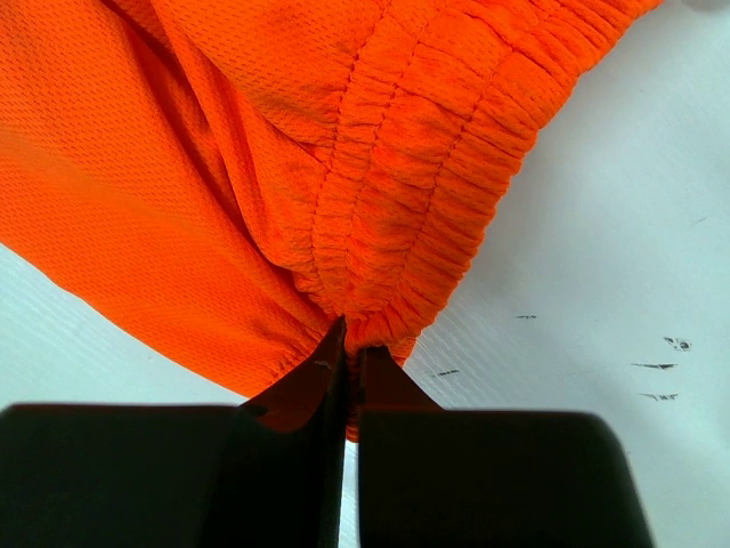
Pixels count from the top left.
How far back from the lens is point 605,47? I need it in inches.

Its depth is about 4.4 inches.

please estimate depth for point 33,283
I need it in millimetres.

Looks like 157 millimetres.

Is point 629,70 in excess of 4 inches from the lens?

Yes.

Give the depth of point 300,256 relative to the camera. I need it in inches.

That's 5.1 inches.

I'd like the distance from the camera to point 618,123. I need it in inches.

5.7 inches.

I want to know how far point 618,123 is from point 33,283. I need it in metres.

I get 0.207 metres.

